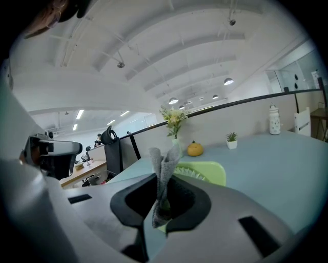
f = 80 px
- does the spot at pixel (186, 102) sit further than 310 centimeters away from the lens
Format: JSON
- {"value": true}
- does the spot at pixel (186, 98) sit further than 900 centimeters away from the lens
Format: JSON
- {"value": false}
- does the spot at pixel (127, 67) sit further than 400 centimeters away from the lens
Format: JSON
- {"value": false}
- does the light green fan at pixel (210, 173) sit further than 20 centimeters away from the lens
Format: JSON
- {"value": false}
